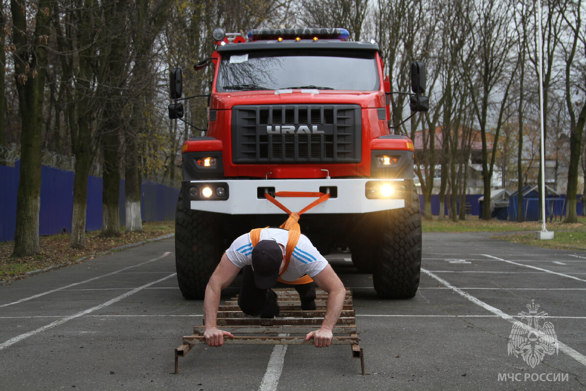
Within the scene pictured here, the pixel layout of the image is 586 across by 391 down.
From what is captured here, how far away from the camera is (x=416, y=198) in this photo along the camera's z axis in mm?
7957

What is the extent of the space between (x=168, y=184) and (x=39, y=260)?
26.6 m

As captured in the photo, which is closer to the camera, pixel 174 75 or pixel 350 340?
pixel 350 340

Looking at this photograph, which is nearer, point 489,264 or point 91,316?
point 91,316

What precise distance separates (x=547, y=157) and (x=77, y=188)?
62324 millimetres

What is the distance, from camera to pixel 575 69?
32.5 meters

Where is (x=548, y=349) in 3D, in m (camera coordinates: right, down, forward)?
(2.19, 1.32, 5.33)

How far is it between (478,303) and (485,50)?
29.9 meters

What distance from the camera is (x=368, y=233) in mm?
8297

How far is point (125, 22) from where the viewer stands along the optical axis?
18.3 m

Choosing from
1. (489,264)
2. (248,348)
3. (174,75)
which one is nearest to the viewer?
(248,348)

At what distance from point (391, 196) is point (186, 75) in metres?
16.8

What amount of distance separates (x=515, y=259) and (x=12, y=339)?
1154 cm

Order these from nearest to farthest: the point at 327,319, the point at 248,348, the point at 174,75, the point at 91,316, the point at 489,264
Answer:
the point at 327,319 → the point at 248,348 → the point at 91,316 → the point at 174,75 → the point at 489,264

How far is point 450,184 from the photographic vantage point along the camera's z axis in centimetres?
5772

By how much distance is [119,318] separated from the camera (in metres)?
6.93

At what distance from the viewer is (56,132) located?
27.5 m

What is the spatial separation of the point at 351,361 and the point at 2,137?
18.2 meters

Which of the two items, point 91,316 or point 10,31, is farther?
point 10,31

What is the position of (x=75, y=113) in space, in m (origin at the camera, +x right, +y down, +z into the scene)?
(-7.00, -2.65, 19.98)

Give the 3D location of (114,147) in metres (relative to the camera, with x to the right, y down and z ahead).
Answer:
(-6.15, -1.66, 21.36)

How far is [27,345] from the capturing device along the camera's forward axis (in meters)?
5.56

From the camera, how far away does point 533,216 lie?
4256 cm
